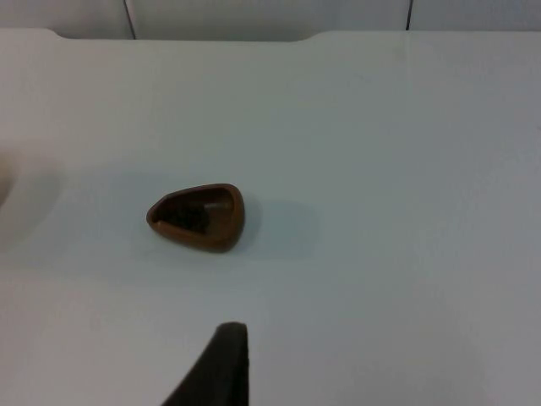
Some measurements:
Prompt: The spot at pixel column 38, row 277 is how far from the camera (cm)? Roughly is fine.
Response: 48 centimetres

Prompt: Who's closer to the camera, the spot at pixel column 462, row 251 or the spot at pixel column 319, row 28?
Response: The spot at pixel column 462, row 251

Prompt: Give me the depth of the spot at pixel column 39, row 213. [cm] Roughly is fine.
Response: 53 centimetres

